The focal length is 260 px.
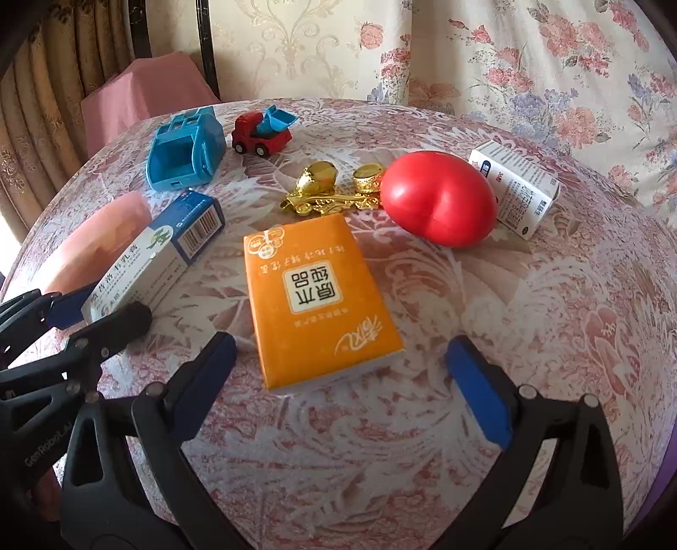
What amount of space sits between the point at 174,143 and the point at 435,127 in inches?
10.57

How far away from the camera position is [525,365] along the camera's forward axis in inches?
3.97

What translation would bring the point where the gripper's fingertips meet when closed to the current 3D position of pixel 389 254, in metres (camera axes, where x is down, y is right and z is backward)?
(-0.041, 0.025, -0.015)

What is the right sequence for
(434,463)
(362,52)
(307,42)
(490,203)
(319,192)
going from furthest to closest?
(307,42)
(362,52)
(319,192)
(490,203)
(434,463)

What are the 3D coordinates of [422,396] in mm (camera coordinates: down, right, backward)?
(57, 35, -98)

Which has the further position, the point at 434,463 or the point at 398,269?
the point at 398,269

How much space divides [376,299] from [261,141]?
0.580ft

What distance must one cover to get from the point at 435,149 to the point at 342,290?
193 mm

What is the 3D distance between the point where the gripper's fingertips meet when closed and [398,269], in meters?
0.04

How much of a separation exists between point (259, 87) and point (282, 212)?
2.120 ft

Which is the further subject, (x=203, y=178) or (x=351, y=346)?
(x=203, y=178)

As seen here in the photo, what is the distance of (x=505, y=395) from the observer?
0.06 meters

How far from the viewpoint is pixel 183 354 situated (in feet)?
0.35

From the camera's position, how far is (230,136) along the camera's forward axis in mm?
244

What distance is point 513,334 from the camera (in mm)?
112

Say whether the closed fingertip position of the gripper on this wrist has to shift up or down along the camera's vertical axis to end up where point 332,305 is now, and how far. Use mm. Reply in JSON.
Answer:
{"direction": "up", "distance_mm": 21}

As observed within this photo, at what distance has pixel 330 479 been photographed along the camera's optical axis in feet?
0.25

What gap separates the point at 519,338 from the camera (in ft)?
0.36

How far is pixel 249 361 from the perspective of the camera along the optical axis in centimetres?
10.8

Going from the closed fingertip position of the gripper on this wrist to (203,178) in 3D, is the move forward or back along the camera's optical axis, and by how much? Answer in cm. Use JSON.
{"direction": "forward", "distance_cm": 4.8}

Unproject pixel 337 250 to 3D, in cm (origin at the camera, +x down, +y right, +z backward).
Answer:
(-0.6, -0.2, -11.1)

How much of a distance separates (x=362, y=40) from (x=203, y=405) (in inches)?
23.12

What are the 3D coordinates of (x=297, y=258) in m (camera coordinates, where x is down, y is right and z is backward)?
(-0.002, -0.019, -0.108)

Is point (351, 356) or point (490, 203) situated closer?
point (351, 356)

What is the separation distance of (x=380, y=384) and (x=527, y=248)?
13.6cm

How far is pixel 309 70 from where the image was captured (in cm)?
52.3

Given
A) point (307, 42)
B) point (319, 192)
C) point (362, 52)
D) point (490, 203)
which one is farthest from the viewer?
point (307, 42)
